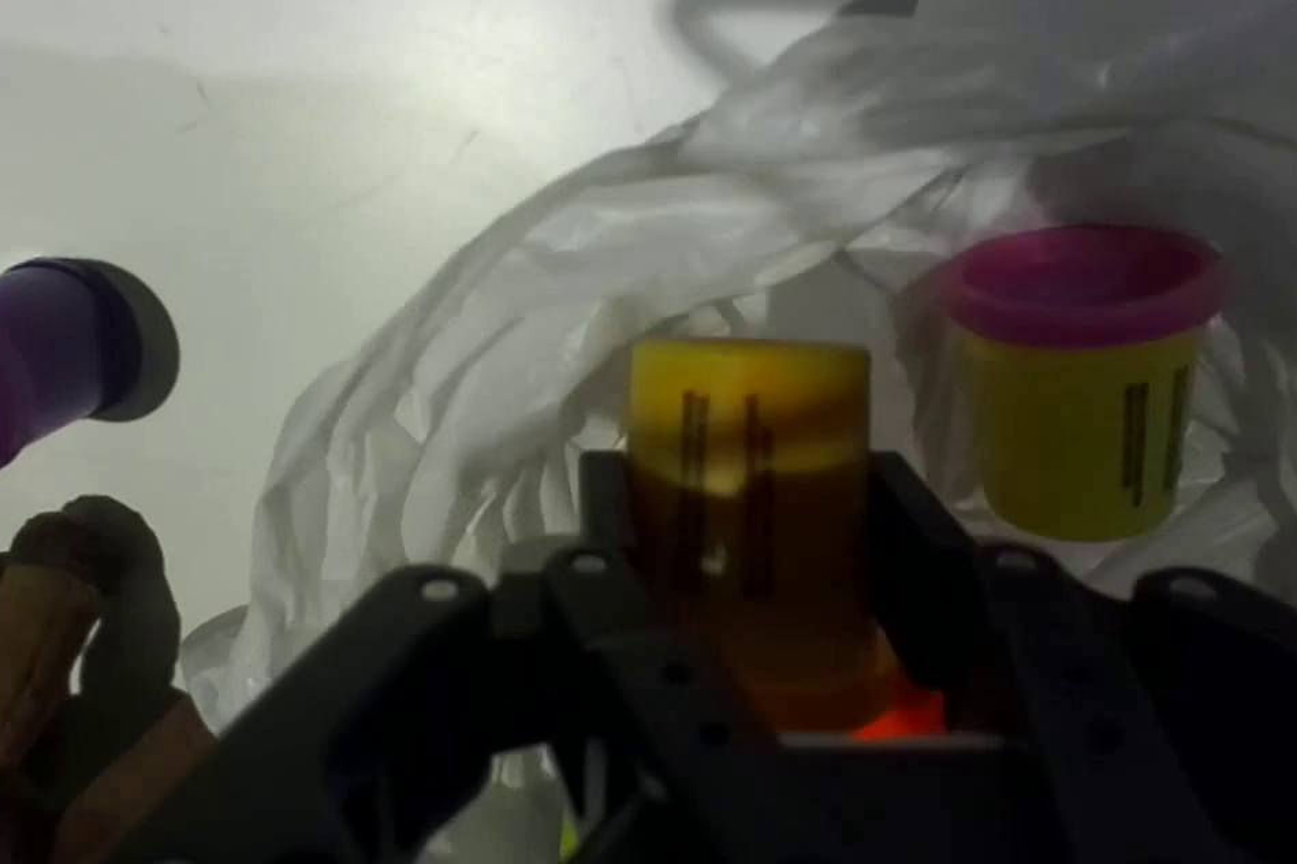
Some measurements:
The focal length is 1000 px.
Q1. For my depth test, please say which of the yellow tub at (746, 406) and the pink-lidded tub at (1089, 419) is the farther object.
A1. The pink-lidded tub.

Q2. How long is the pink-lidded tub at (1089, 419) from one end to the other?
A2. 0.066 meters.

